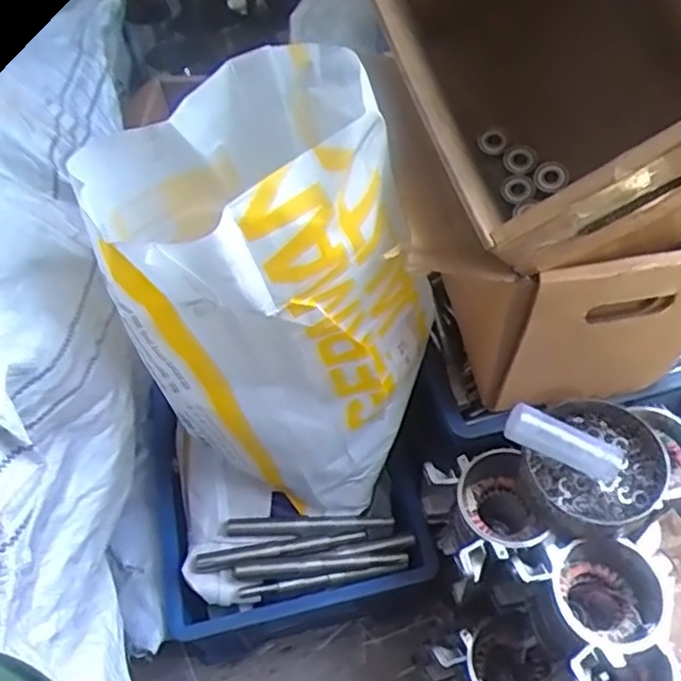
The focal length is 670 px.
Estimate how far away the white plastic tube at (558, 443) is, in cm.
61.9
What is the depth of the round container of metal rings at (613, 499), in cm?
63.6
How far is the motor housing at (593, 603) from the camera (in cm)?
62.9
